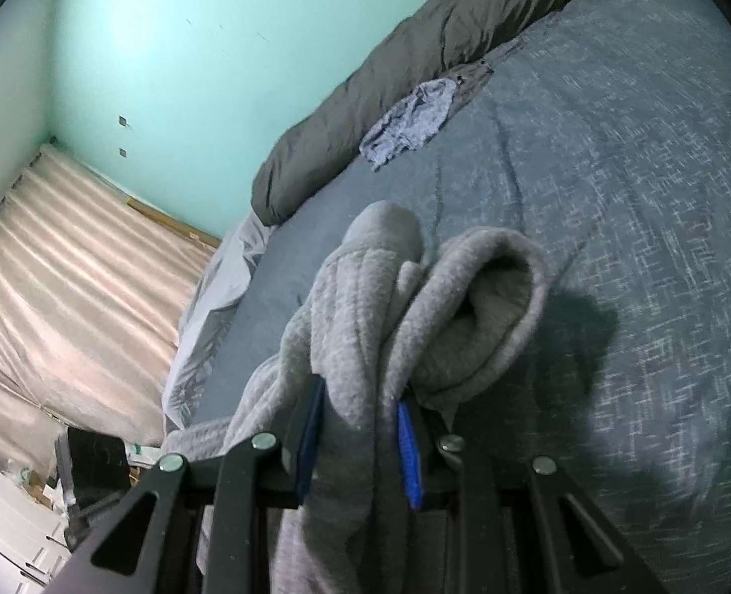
1. Looking at this photo, what's the depth of the surface at (x=251, y=53), in inches?
34 inches or so.
2. Does the surface at (x=413, y=349) appear closer to the camera than the surface at (x=202, y=157) in this picture?
yep
3. Give me the depth of the surface at (x=531, y=431). In inches, please.
It's roughly 6 inches from the lens.
4. I need to know which of the surface at (x=279, y=470) and the surface at (x=485, y=339) is farther from the camera.
The surface at (x=485, y=339) is deeper.
5. Where along the depth axis is the surface at (x=183, y=529), counting from the camera, in inches?
About 2 inches.
